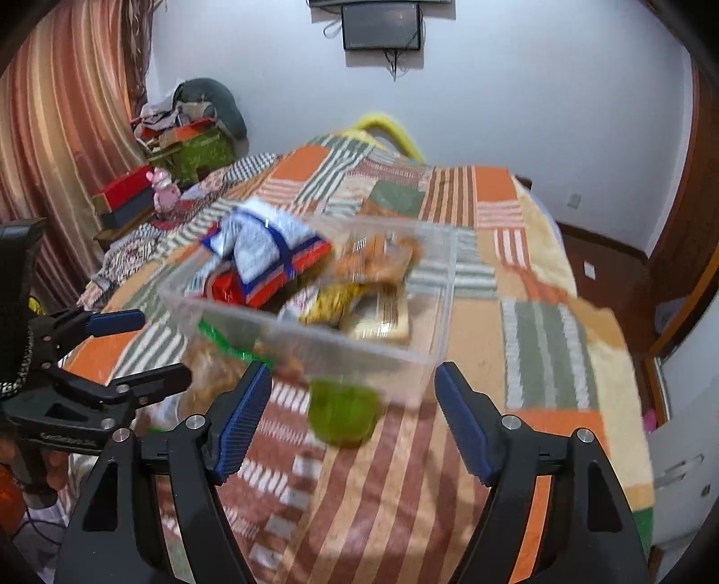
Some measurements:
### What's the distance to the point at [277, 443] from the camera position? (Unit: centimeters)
17.4cm

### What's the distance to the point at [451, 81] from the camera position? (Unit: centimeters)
104.3cm

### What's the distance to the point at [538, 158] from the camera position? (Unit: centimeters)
117.4cm

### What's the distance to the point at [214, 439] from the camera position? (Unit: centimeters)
6.7cm

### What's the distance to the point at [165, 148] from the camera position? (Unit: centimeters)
120.0cm

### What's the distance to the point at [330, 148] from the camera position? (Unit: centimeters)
73.8cm

